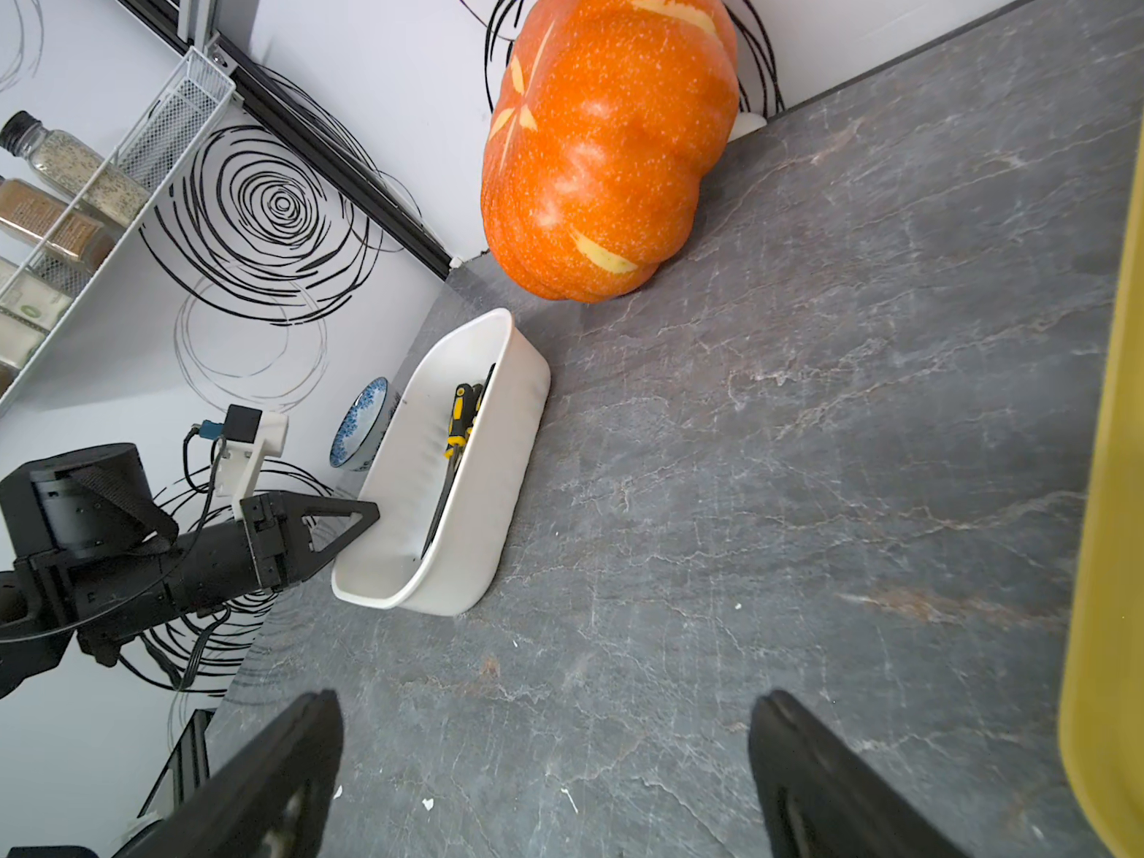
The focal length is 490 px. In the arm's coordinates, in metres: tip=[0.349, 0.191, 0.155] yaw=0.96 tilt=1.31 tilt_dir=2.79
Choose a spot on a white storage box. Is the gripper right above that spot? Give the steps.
White storage box: pixel (385, 576)
Going straight down, the gripper lands at: (831, 808)
Gap right in the picture ≈ -0.309 m
Gap up in the picture ≈ 0.182 m
Picture right, in the arm's axes = (cos(yaw), sin(yaw)) = (cos(0.96), sin(0.96)) = (0.574, 0.819)
Picture up, in the arm's axes = (-sin(yaw), cos(yaw)) = (-0.819, 0.574)
Move = gap right * picture right + gap up * picture up = -0.309 * (0.574, 0.819) + 0.182 * (-0.819, 0.574) = (-0.326, -0.149) m
Goal = tip + move = (0.349, 0.191) + (-0.326, -0.149) = (0.023, 0.042) m
Length of the move = sqrt((-0.326)^2 + (-0.149)^2) = 0.358 m
Lined up (within 0.02 m)? 0.358 >= 0.02, so no
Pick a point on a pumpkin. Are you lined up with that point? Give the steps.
Pumpkin: pixel (619, 93)
Going straight down, the gripper lands at: (831, 808)
Gap right in the picture ≈ 0.044 m (measured in the arm's xy plane; from this camera angle, the point appears left of the landing spot)
Gap up in the picture ≈ 0.310 m
Picture right, in the arm's axes = (cos(yaw), sin(yaw)) = (cos(0.96), sin(0.96)) = (0.574, 0.819)
Picture up, in the arm's axes = (-sin(yaw), cos(yaw)) = (-0.819, 0.574)
Move = gap right * picture right + gap up * picture up = 0.044 * (0.574, 0.819) + 0.310 * (-0.819, 0.574) = (-0.229, 0.214) m
Goal = tip + move = (0.349, 0.191) + (-0.229, 0.214) = (0.120, 0.405) m
Length of the move = sqrt((-0.229)^2 + 0.214^2) = 0.313 m
Lined up (within 0.02 m)? 0.313 >= 0.02, so no
